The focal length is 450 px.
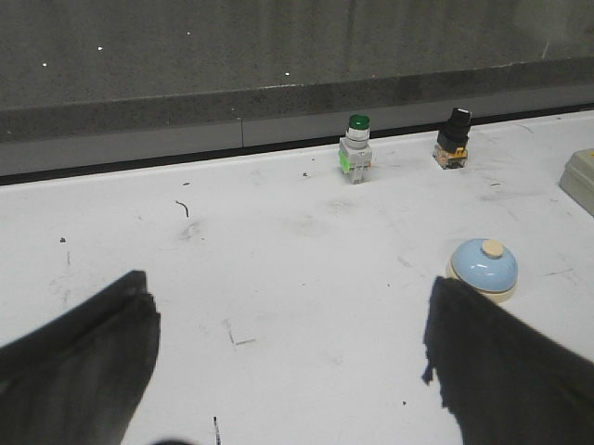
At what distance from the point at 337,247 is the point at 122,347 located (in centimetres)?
39.7

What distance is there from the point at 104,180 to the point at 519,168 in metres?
0.523

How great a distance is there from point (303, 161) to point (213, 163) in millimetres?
116

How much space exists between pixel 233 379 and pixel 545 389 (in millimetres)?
324

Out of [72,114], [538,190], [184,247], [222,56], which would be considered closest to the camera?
[184,247]

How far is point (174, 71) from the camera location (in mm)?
567

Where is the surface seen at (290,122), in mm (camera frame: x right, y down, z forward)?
(-9, -104, 596)

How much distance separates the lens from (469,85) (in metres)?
0.621

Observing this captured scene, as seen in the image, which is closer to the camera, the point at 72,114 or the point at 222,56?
the point at 72,114

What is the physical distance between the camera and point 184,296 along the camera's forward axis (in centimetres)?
42.3

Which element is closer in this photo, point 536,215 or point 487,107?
point 536,215

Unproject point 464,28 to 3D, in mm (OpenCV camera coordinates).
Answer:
(262, -273, 721)

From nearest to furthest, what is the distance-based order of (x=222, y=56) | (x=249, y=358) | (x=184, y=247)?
(x=249, y=358) < (x=184, y=247) < (x=222, y=56)

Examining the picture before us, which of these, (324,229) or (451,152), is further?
(451,152)

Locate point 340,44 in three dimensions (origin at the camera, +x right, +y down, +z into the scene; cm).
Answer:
(6.1, -22.5, 65.5)

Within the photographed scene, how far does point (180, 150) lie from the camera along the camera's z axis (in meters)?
0.580

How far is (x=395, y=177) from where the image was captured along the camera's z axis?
57.5cm

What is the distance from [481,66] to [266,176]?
322mm

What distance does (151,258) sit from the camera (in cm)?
45.8

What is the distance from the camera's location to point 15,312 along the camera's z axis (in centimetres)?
40.4

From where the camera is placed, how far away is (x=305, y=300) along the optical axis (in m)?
0.423

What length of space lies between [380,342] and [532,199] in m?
0.288

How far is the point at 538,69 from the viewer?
2.078 feet
